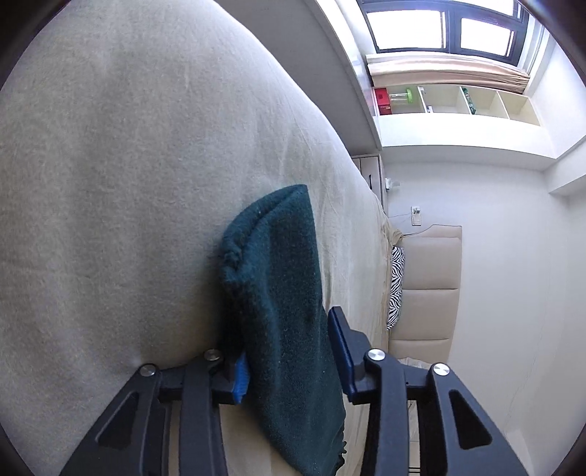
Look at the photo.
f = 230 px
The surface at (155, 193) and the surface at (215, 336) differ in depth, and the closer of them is the surface at (155, 193).
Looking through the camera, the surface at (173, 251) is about 7.5cm away.
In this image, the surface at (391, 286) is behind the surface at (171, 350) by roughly 144.9cm.
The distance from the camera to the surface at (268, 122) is 12.6cm.
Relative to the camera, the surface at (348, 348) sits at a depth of 8.5cm.
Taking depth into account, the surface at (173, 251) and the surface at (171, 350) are 3.9cm apart.
